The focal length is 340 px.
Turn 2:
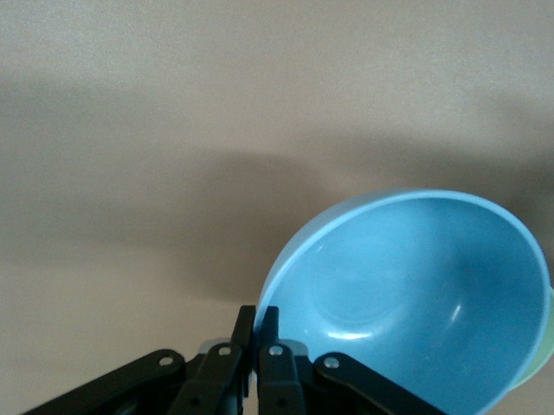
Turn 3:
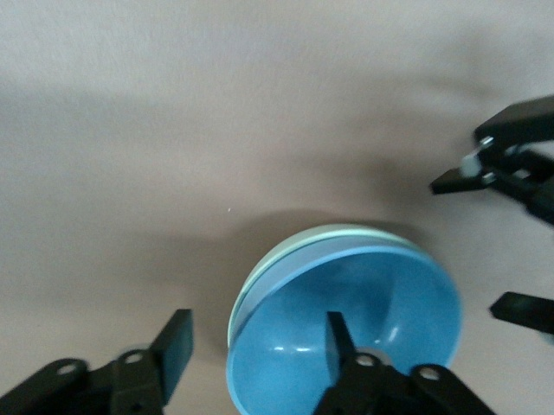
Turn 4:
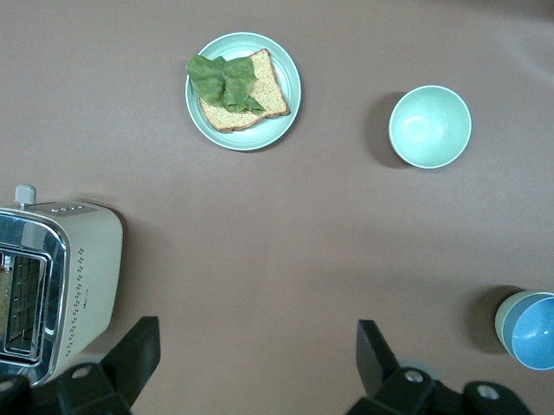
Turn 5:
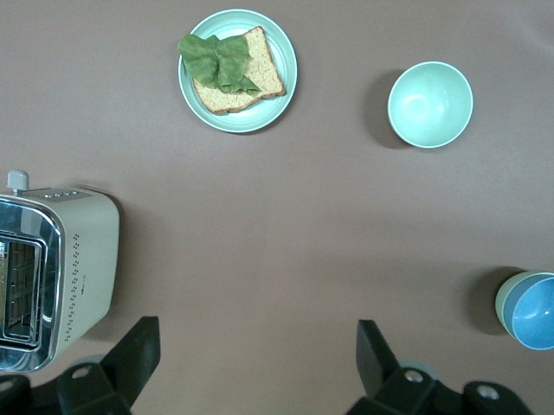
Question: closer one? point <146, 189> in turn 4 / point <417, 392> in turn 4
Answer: point <417, 392> in turn 4

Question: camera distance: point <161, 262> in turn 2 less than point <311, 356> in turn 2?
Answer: no

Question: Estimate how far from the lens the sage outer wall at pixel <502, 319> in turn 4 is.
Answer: 23.3 inches

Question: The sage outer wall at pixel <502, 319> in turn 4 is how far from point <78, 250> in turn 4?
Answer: 27.9 inches

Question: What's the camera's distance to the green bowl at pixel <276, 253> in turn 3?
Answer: 7.2 inches

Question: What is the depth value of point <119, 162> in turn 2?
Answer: 10.6 inches

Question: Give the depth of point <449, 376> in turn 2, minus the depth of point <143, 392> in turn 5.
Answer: -19.3 inches

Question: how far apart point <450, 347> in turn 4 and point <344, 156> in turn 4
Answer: 16.6 inches

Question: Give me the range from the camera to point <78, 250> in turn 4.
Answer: 18.8 inches

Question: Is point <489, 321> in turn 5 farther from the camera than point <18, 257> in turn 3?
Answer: yes

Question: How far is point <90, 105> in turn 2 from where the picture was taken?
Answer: 10.0 inches

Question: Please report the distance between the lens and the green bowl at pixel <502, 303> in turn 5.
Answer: 23.1 inches

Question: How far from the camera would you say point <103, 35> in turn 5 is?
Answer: 22.8 inches

